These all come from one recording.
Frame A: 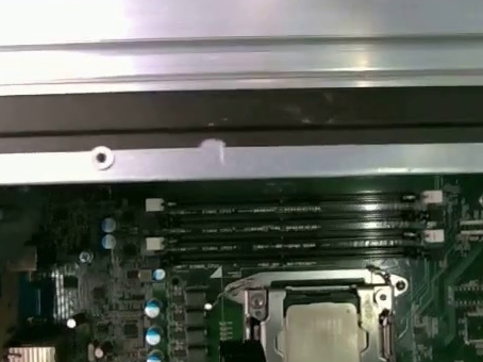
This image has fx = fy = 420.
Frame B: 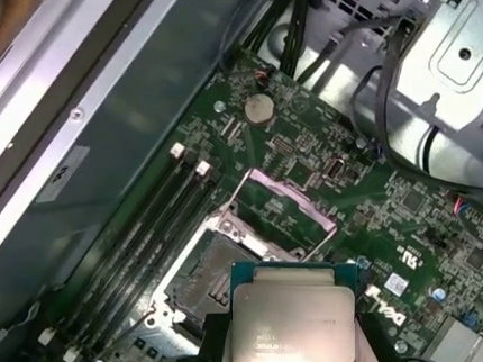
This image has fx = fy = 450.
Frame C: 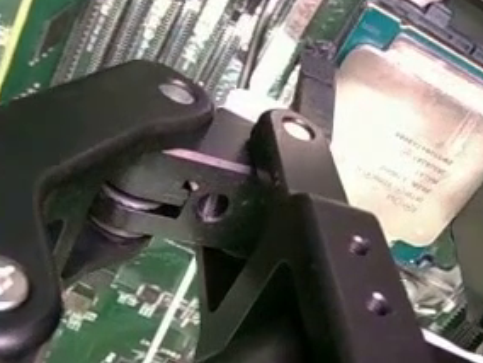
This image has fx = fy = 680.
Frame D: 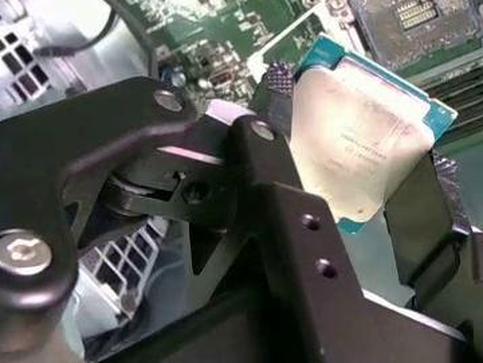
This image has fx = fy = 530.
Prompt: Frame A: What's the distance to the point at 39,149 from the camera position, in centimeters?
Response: 8.5 cm

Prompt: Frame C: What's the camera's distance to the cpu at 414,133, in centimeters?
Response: 14.2 cm

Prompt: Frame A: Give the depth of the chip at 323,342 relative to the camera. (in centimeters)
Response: 22.8 cm

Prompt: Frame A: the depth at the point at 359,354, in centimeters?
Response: 23.1 cm

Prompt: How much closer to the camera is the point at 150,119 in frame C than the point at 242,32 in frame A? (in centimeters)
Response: 16.7 cm

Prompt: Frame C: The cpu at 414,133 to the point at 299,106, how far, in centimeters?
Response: 3.4 cm

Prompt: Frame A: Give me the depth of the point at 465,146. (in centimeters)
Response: 9.1 cm

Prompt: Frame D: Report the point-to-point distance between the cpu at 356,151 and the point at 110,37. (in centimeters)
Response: 21.5 cm

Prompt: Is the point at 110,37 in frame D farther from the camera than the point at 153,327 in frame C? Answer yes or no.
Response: Yes

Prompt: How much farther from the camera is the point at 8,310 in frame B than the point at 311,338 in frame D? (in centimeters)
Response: 19.7 cm

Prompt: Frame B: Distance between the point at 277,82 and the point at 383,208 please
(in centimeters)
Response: 11.4 cm

